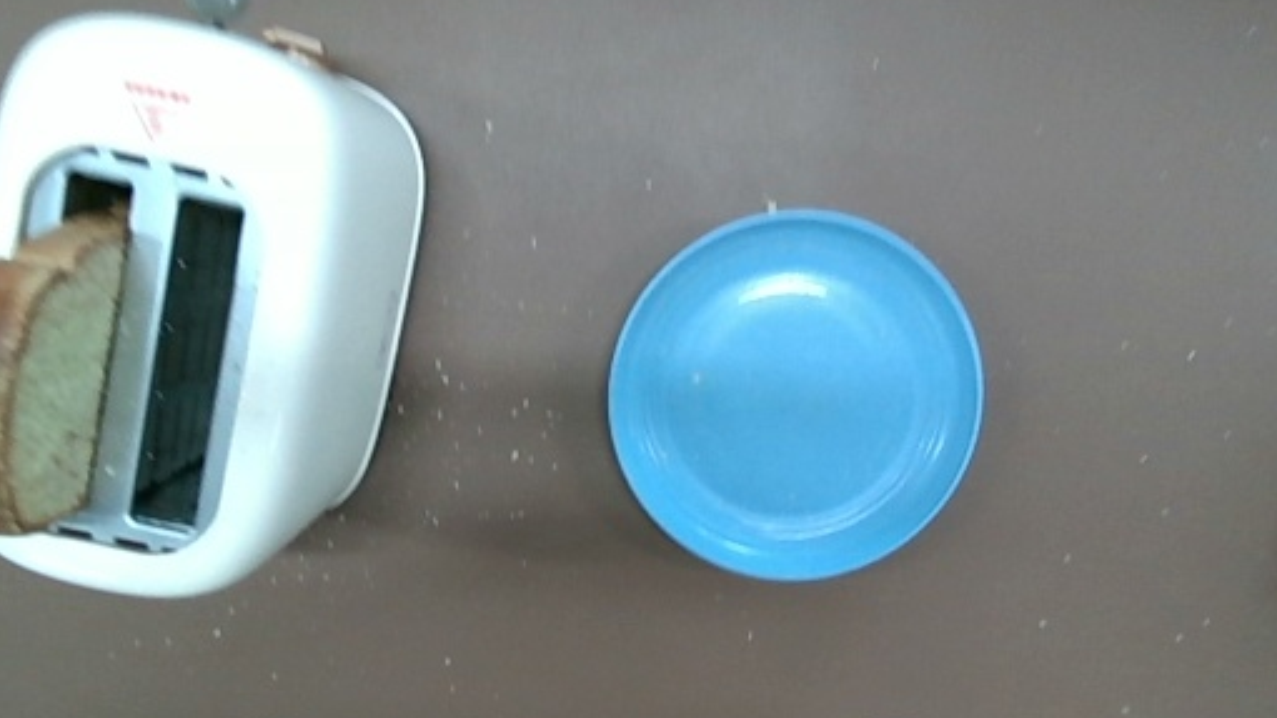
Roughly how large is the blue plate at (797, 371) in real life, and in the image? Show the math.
True span ≈ 19.8 cm
Opposite edges: (609, 395), (982, 395)
Span in the image = 982 - 609 = 373 px
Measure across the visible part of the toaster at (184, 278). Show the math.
True span ≈ 21.7 cm
Opposite edges: (125, 591), (231, 33)
Span in the image = √((231 - 125)² + (591 - 33)²) = 568 px
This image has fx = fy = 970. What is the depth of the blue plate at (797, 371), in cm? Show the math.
Distance from the camera = focal length × true span / span in the image = 970 × 19.8 / 373 = 51.5 cm
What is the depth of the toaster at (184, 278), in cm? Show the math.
Distance from the camera = focal length × true span / span in the image = 970 × 21.7 / 568 = 37.1 cm
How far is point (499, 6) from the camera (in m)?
0.50
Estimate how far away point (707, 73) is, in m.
0.51
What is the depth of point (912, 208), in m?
0.53
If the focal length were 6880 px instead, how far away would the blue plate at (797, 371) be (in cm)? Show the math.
Distance from the camera = focal length × true span / span in the image = 6880 × 19.8 / 373 = 365.2 cm
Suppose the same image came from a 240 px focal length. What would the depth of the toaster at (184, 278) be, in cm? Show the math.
Distance from the camera = focal length × true span / span in the image = 240 × 21.7 / 568 = 9.2 cm
